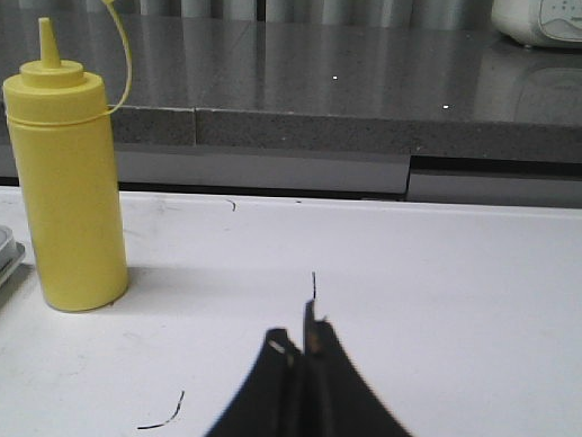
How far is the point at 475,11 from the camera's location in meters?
1.136

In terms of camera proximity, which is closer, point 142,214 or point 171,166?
point 142,214

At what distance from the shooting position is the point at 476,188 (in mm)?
599

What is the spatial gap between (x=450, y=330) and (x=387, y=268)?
8.9 centimetres

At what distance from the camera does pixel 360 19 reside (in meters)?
1.144

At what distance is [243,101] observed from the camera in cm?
58.6

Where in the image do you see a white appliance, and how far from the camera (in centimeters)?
[574,2], 84.2 centimeters

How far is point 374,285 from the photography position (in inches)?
18.02

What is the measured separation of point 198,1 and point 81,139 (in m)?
0.862

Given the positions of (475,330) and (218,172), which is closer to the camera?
(475,330)

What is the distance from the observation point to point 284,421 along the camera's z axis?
0.078 meters

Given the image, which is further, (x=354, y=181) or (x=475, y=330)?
(x=354, y=181)

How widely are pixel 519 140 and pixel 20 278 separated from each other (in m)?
0.475

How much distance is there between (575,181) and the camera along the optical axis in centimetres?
59.1

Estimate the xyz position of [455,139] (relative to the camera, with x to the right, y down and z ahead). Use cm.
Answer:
(16.5, -8.0, 55.8)

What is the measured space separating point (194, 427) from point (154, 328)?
0.097m

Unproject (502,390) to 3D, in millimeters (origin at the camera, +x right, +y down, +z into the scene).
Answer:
(135, 109, 356)

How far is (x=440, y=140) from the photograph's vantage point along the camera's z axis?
1.835 ft
